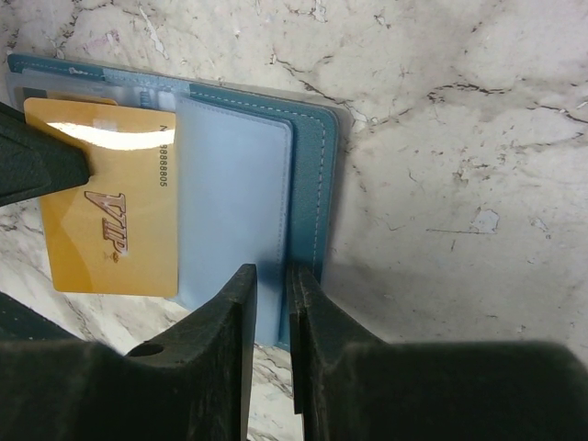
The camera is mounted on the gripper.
Guess how far pixel (49, 34) is from the lens.
16.8 centimetres
Report the depth value at pixel (503, 254).
11.7 centimetres
Guess how far pixel (452, 159) is from the lens.
11.3 centimetres
Say whether pixel (530, 317) sits closer to the lens than pixel (46, 28) does.
Yes
